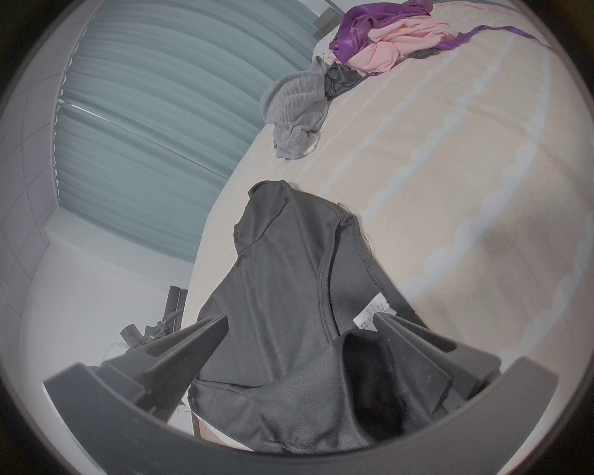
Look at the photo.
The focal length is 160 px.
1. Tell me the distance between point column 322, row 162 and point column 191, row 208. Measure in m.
1.916 metres
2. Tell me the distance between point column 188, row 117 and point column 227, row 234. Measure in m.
1.366 metres
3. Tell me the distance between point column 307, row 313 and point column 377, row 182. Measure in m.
0.144 metres
